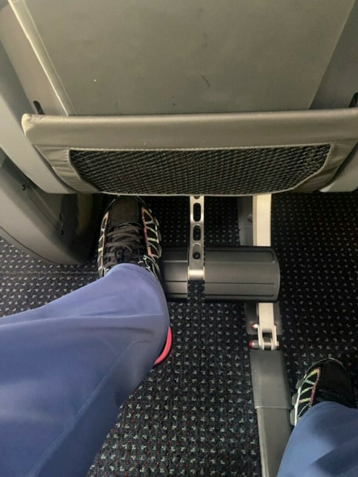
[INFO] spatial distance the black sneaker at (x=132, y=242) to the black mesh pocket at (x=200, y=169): 274 millimetres
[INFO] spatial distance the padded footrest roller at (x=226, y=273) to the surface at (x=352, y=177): 252 millimetres
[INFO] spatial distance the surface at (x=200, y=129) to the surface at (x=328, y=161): 161 millimetres
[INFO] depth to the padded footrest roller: 856 millimetres
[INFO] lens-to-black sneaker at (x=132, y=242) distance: 914 millimetres
